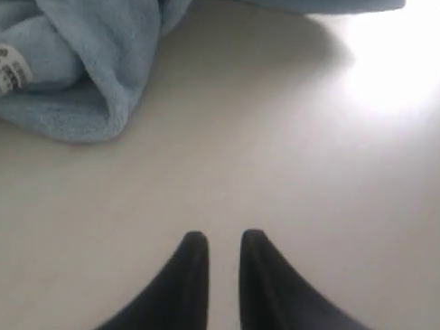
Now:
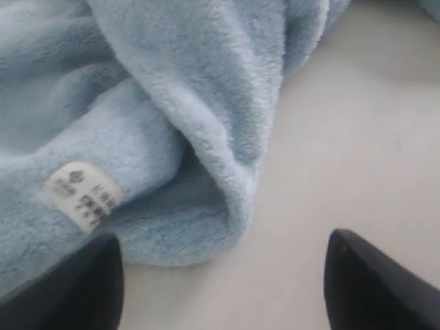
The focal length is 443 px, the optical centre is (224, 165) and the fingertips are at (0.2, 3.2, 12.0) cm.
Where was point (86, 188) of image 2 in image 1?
[7, 61]
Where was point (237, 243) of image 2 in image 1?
[112, 135]
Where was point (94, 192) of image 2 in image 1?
[13, 65]
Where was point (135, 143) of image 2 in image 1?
[48, 48]
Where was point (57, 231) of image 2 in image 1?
out of view
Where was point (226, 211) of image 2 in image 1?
[107, 111]
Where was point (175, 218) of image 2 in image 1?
[70, 107]
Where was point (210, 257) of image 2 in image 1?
[91, 139]
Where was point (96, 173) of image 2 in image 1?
[17, 53]
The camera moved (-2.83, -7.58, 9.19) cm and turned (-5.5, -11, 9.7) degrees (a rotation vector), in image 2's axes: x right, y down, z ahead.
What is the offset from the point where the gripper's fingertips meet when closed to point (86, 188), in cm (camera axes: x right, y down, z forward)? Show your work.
Same point in image 1: (7, 61)
Lens distortion: small
Corrected for the turn = (7, 61) rotated by (5.5, 11, -9.7) degrees = (84, 54)
Disparity in y = 54 - 188 = -134 px
Pixels from centre = 54 - 165 = -111 px
Depth = (focal length × move down - pixels from centre × move ahead) / disparity = (443 × (-7.58) - (-111) × 9.19) / (-134) = (-3357.94 - (-1020.09)) / (-134) = -2337.85 / (-134) = 17.4 cm
Right of the camera = (x - centre x) × depth / focal length = (86 - 224) × 17.4 / 443 = -5.4 cm
Down from the camera = (y - centre y) × depth / focal length = (188 - 165) × 17.4 / 443 = 0.9 cm
Offset = (right, down, depth) - fingertips = (-5.4, 0.9, 17.4) - (0.2, 3.2, 12.0) = (-5.6, -2.3, 5.4) cm
Would closing now pinch that exact spot? no
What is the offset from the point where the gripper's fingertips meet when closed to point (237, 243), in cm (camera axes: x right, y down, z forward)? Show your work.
Same point in image 1: (112, 135)
Lens distortion: small
Corrected for the turn = (112, 135) rotated by (5.5, 11, -9.7) degrees = (191, 105)
Disparity in y = 105 - 243 = -138 px
Pixels from centre = 105 - 165 = -60 px
Depth = (focal length × move down - pixels from centre × move ahead) / disparity = (443 × (-7.58) - (-60) × 9.19) / (-138) = (-3357.94 - (-551.4)) / (-138) = -2806.54 / (-138) = 20.3 cm
Right of the camera = (x - centre x) × depth / focal length = (237 - 224) × 20.3 / 443 = 0.6 cm
Down from the camera = (y - centre y) × depth / focal length = (243 - 165) × 20.3 / 443 = 3.6 cm
Offset = (right, down, depth) - fingertips = (0.6, 3.6, 20.3) - (0.2, 3.2, 12.0) = (0.4, 0.4, 8.3) cm
Would closing now pinch that exact spot? no
